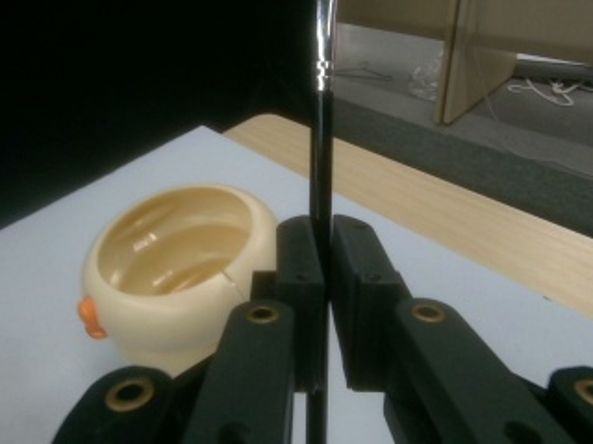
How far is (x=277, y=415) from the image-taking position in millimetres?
49

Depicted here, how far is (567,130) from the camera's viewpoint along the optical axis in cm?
166.6

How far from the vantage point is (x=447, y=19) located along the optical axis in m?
1.51

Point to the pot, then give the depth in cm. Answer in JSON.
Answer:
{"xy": [173, 269], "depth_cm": 24.9}

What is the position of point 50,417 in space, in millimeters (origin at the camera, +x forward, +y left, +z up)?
(238, 149, -119)

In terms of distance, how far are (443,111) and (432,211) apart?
1503 millimetres

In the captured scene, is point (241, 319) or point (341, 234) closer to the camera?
point (241, 319)

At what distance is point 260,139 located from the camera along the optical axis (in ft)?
1.66

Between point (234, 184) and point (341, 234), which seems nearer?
point (341, 234)

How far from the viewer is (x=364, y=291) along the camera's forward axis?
76 millimetres

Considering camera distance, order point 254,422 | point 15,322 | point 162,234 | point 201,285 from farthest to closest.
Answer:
point 15,322, point 162,234, point 201,285, point 254,422

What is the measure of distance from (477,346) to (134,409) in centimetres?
5.0

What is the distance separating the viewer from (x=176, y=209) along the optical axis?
23.7 centimetres

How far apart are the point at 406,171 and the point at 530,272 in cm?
16.1

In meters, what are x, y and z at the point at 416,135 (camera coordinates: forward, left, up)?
(1.738, -0.509, 0.368)

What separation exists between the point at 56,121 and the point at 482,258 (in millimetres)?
937

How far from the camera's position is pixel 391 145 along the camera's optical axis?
5.623 ft

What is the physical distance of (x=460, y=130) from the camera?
174.1cm
